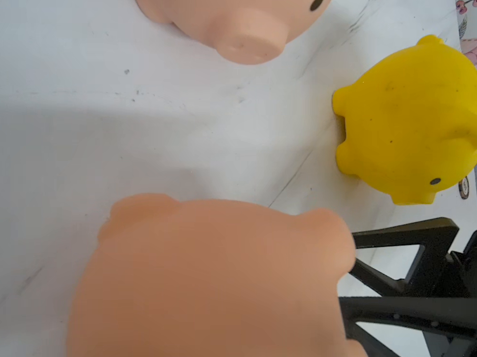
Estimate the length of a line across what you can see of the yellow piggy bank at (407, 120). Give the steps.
Real span: about 10.6 cm
Edges: (372, 67), (452, 185)
Span in pixels = sqrt((452 - 372)^2 + (185 - 67)^2) = 143 px
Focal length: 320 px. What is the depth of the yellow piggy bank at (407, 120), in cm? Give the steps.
Distance from the camera = focal length * real span / span in pixels = 320 * 10.6 / 143 = 23.7 cm
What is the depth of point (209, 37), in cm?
15.5
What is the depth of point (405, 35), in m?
0.400
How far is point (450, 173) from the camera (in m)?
0.238
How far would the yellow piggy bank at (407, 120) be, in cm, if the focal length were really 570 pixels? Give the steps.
Distance from the camera = focal length * real span / span in pixels = 570 * 10.6 / 143 = 42.3 cm
